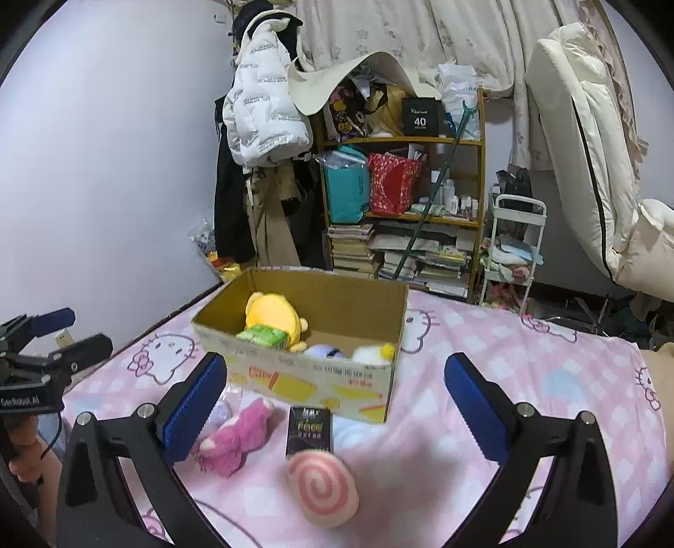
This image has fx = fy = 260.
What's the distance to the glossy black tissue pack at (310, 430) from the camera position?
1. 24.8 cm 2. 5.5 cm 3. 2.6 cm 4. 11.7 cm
1
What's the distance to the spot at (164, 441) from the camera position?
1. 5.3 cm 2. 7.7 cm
1
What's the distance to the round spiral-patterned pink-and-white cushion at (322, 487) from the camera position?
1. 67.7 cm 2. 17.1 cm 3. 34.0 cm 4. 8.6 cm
2
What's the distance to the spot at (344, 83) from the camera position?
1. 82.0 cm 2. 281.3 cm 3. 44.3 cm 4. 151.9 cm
1
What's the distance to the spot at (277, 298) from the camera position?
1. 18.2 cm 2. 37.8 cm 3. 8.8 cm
2
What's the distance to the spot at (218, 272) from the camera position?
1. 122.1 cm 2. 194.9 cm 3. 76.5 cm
1
